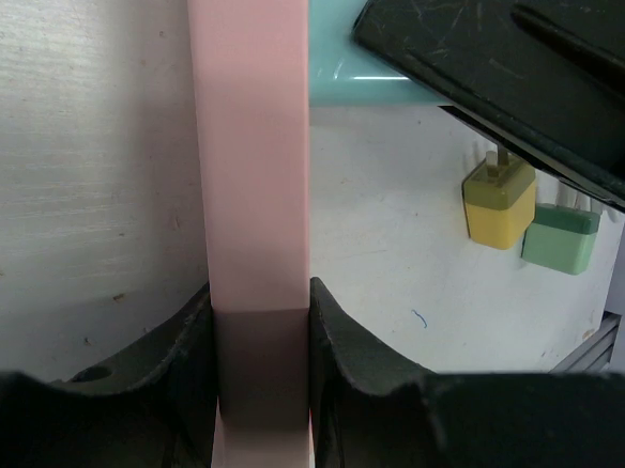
To swap the yellow plug seen at 500,190 and the pale pink power strip, which way should someone at the camera slide the pale pink power strip, left or right? Answer: right
Project the centers of the teal plug seen at 562,233 and the pale pink power strip onto the image's horizontal axis. Which end of the resulting interval, right or left, comes from the pale pink power strip? Answer: left
If the teal plug seen at 562,233 and the pale pink power strip swapped places, would the teal plug seen at 562,233 end up closer to the camera than it is now? Answer: yes
A curtain is raised over the photo from its bottom edge. Which of the teal plug seen at 562,233 or the pale pink power strip gets covered first? Answer: the teal plug
In pixel coordinates with the origin at the top-left and y increasing downward, which has the larger y value: the pale pink power strip or the yellow plug seen at 500,190? Answer: the yellow plug
